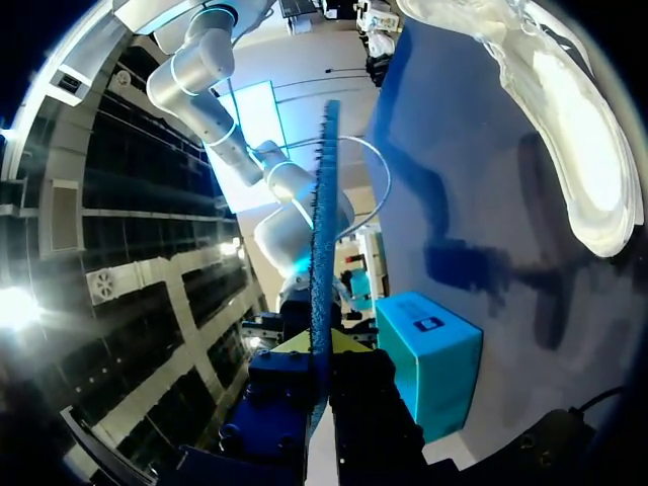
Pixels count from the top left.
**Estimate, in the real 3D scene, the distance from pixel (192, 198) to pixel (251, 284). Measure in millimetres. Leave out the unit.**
2949

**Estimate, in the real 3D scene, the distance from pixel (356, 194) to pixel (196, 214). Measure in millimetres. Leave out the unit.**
4048

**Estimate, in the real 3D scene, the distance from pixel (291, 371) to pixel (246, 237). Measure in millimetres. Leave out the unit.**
2341

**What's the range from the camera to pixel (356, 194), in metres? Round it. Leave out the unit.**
2.15

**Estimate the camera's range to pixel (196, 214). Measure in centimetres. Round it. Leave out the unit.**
443

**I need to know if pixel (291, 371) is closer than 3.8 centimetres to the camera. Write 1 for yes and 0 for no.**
0

